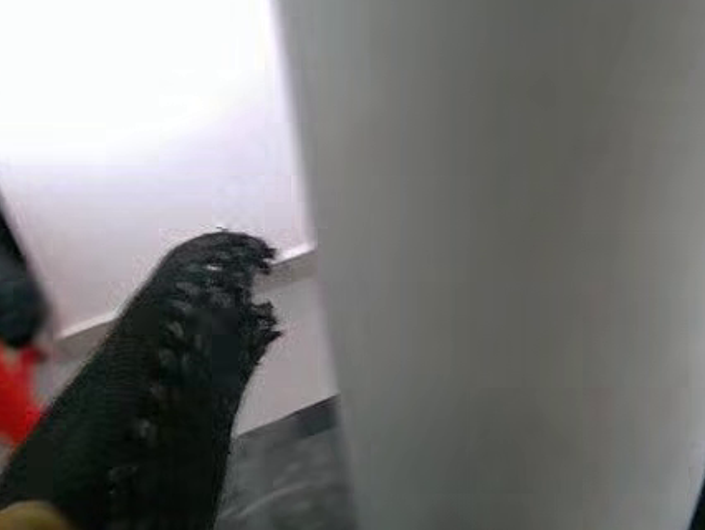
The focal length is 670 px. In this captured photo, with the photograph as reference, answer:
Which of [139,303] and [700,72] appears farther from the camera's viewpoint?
[139,303]

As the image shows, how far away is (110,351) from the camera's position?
0.068m

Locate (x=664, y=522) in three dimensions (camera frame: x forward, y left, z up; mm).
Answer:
(66, -31, -26)

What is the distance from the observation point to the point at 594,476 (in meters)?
0.060

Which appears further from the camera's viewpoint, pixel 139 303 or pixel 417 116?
pixel 139 303

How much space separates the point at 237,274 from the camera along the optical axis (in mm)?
84

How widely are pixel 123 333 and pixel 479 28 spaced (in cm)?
4.7

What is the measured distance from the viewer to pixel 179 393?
0.067 m

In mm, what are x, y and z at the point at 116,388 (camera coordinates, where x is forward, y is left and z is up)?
(64, 22, -12)

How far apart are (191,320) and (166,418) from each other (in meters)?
0.013

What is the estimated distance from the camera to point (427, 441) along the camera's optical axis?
0.064m

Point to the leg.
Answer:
(555, 240)

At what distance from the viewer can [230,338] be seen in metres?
0.078

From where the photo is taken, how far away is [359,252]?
0.200 ft

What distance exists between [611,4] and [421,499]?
4.9 cm

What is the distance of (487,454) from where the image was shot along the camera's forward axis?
0.198 ft
